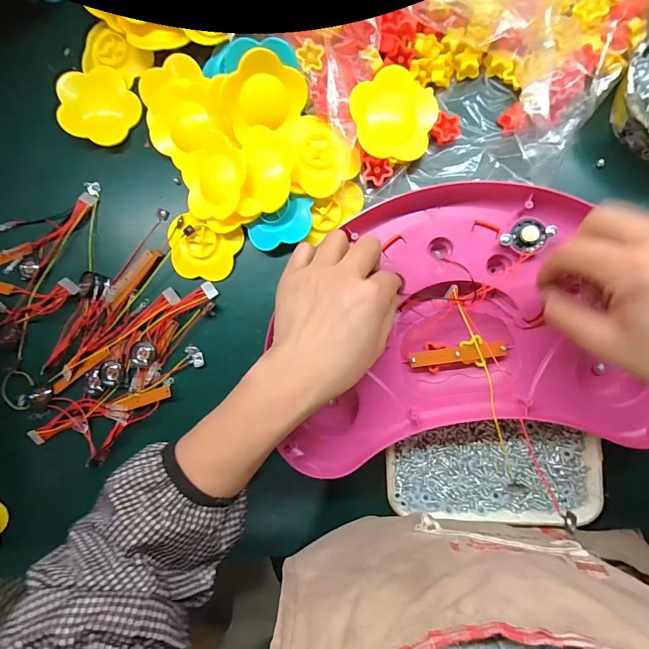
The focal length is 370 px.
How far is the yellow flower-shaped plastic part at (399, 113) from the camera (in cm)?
33.5
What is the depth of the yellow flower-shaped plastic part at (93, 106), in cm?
38.2
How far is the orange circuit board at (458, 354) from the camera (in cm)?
31.8
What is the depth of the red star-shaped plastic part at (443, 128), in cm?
34.1
